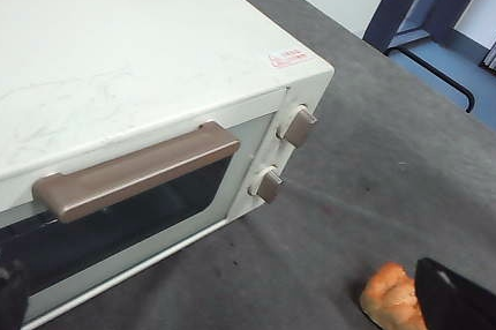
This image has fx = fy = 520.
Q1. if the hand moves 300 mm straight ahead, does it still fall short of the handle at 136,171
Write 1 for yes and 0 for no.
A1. 0

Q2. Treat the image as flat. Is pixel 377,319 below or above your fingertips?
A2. Below.

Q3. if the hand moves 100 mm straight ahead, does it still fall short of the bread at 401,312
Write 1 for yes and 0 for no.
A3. 1

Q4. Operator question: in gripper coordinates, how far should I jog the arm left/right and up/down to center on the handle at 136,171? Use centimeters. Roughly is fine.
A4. Left by 5 cm / down by 5 cm.

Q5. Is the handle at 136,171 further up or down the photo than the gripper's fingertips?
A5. Up.

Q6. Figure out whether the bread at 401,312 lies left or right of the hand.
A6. Right.

